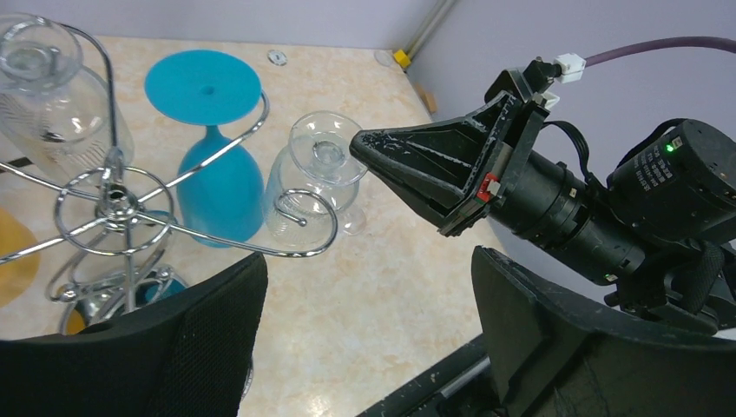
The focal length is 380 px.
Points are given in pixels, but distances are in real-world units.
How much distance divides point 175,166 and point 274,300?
0.832ft

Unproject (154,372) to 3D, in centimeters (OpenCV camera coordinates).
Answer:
(-4.1, 3.1, 7.0)

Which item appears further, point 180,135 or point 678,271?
point 180,135

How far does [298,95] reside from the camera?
2.475 ft

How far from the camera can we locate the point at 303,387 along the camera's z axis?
516mm

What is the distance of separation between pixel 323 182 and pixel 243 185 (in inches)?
5.13

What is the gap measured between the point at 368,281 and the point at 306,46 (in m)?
0.540

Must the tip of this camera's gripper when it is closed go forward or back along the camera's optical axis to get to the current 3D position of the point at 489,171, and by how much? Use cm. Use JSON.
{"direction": "forward", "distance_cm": 8.3}

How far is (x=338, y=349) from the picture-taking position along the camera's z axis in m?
0.563

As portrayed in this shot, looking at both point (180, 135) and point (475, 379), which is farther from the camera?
point (475, 379)

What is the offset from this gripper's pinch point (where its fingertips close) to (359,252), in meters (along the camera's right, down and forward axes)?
(-0.025, 0.057, 0.508)

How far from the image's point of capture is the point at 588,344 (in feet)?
0.230

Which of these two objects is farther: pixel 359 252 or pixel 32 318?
pixel 359 252

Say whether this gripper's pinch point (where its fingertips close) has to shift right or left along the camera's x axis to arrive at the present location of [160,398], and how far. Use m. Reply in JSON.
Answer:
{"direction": "left", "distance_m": 0.041}

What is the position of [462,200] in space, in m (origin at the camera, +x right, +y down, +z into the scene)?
(0.054, -0.005, 0.232)

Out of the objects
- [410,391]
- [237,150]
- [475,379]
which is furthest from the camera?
[475,379]

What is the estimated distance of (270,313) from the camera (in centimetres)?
53.8

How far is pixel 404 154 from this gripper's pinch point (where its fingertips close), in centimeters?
11.6

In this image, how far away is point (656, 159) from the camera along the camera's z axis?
211 millimetres

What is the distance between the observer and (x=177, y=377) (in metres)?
0.078

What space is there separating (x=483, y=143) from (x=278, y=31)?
658 millimetres

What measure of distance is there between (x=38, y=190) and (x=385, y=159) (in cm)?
49.1

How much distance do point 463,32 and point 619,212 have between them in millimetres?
775

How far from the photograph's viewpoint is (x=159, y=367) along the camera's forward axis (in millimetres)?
72

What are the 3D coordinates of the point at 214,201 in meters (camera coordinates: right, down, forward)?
(-0.140, -0.006, 0.329)

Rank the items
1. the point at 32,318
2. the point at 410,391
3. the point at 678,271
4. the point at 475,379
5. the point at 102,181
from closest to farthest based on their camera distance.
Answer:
the point at 102,181 → the point at 678,271 → the point at 32,318 → the point at 410,391 → the point at 475,379

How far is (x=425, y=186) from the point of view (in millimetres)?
238
